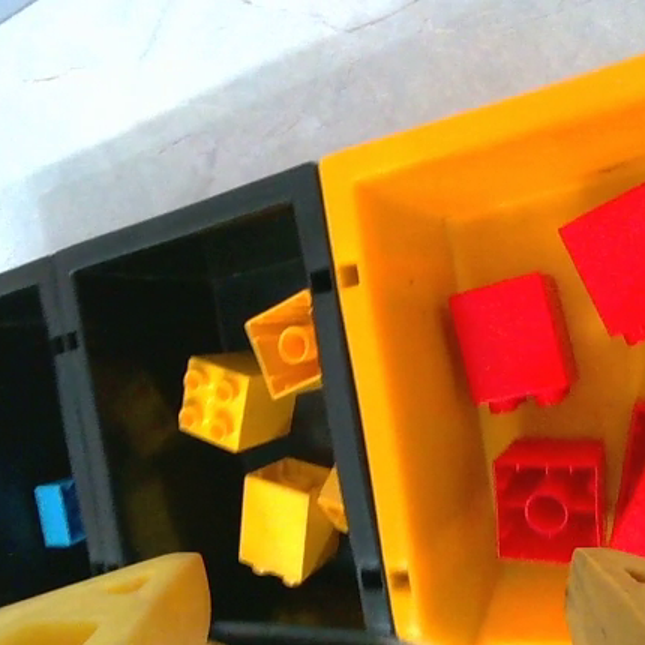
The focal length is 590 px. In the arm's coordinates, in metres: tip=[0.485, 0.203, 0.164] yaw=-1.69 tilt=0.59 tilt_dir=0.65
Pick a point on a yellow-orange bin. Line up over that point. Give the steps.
Yellow-orange bin: at (450, 206)
Going straight down, the gripper lands at: (525, 455)
Gap right in the image ≈ -0.027 m
Gap up in the image ≈ 0.085 m
Image right, in the arm's axes = (cos(yaw), sin(yaw)) = (cos(-1.69), sin(-1.69)) = (-0.119, -0.993)
Image up, in the arm's axes = (-sin(yaw), cos(yaw)) = (0.993, -0.119)
Move = gap right × image right + gap up × image up = -0.027 × (-0.119, -0.993) + 0.085 × (0.993, -0.119) = (0.088, 0.017) m
Target = tip + move = (0.485, 0.203) + (0.088, 0.017) = (0.573, 0.220) m
Length of the move = √(0.088² + 0.017²) = 0.090 m
Lined up already (within 0.02 m)? 0.090 ≥ 0.02, so no
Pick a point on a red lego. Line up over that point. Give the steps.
Red lego: at (644, 273)
Going straight down, the gripper lands at: (525, 455)
Gap right in the image ≈ 0.036 m
Gap up in the image ≈ 0.057 m
Image right, in the arm's axes = (cos(yaw), sin(yaw)) = (cos(-1.69), sin(-1.69)) = (-0.119, -0.993)
Image up, in the arm's axes = (-sin(yaw), cos(yaw)) = (0.993, -0.119)
Move = gap right × image right + gap up × image up = 0.036 × (-0.119, -0.993) + 0.057 × (0.993, -0.119) = (0.052, -0.043) m
Target = tip + move = (0.485, 0.203) + (0.052, -0.043) = (0.537, 0.160) m
Length of the move = √(0.052² + (-0.043)²) = 0.067 m
Lined up already (within 0.02 m)? 0.067 ≥ 0.02, so no
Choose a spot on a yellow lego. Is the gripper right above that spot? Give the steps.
Yellow lego: at (230, 411)
Going straight down, the gripper lands at: (525, 455)
Gap right in the image ≈ -0.117 m
Gap up in the image ≈ 0.010 m
Image right, in the arm's axes = (cos(yaw), sin(yaw)) = (cos(-1.69), sin(-1.69)) = (-0.119, -0.993)
Image up, in the arm's axes = (-sin(yaw), cos(yaw)) = (0.993, -0.119)
Move = gap right × image right + gap up × image up = -0.117 × (-0.119, -0.993) + 0.010 × (0.993, -0.119) = (0.024, 0.115) m
Target = tip + move = (0.485, 0.203) + (0.024, 0.115) = (0.509, 0.318) m
Length of the move = √(0.024² + 0.115²) = 0.117 m
Lined up (within 0.02 m)? 0.117 ≥ 0.02, so no
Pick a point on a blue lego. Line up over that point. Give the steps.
Blue lego: at (57, 503)
Going straight down, the gripper lands at: (525, 455)
Gap right in the image ≈ -0.241 m
Gap up in the image ≈ -0.044 m
Image right, in the arm's axes = (cos(yaw), sin(yaw)) = (cos(-1.69), sin(-1.69)) = (-0.119, -0.993)
Image up, in the arm's axes = (-sin(yaw), cos(yaw)) = (0.993, -0.119)
Move = gap right × image right + gap up × image up = -0.241 × (-0.119, -0.993) + (-0.044) × (0.993, -0.119) = (-0.015, 0.245) m
Target = tip + move = (0.485, 0.203) + (-0.015, 0.245) = (0.470, 0.448) m
Length of the move = √((-0.015)² + 0.245²) = 0.245 m
Lined up already (within 0.02 m)? 0.245 ≥ 0.02, so no
